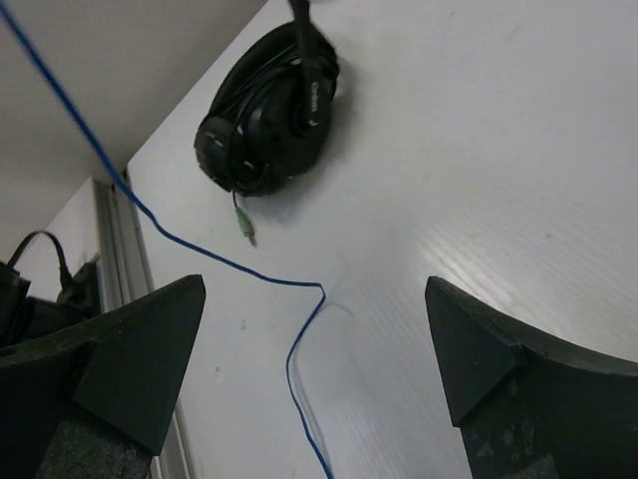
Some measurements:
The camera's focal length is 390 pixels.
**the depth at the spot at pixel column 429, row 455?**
19.9 centimeters

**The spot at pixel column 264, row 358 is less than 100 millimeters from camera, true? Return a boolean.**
False

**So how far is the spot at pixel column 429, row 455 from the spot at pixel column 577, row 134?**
19.5 centimeters

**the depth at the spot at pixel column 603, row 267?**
18.9 centimeters

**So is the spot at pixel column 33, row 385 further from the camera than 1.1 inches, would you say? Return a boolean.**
True

